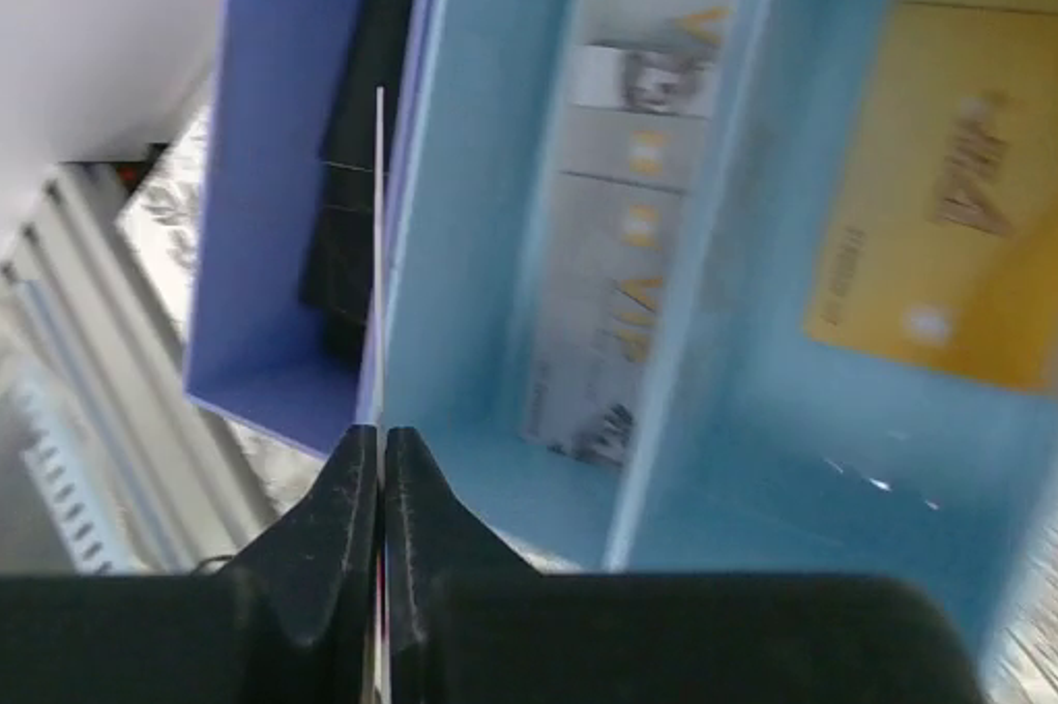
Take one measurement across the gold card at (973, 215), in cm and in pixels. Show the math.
Physical size ≈ 8.5 cm
Edge pixels: (932, 366), (1029, 11)
Apparent size = √((1029 − 932)² + (366 − 11)²) = 368 px
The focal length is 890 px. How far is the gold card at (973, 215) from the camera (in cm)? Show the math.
Depth = focal length × physical size / apparent size = 890 × 8.5 / 368 = 20.6 cm
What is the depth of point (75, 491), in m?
0.444
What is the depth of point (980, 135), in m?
0.210
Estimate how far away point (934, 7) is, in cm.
21.2
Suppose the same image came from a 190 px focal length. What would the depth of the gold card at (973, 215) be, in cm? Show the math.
Depth = focal length × physical size / apparent size = 190 × 8.5 / 368 = 4.4 cm
